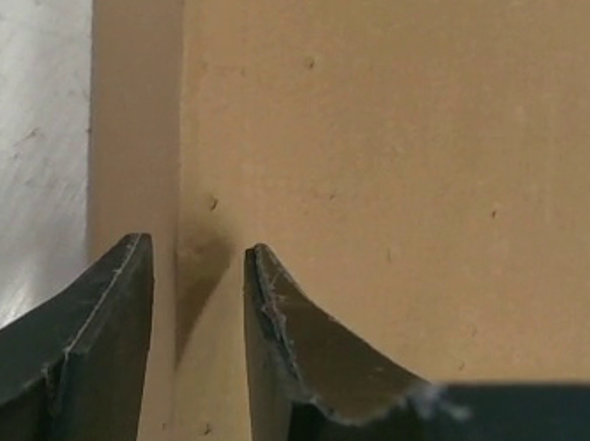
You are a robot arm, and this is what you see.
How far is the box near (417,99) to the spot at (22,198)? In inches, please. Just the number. 4.5
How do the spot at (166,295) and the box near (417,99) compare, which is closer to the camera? spot at (166,295)
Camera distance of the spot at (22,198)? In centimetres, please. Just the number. 18.8
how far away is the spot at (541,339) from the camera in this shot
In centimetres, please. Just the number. 23.2
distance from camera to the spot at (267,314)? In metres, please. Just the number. 0.103
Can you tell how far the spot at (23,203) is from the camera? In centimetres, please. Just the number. 18.8
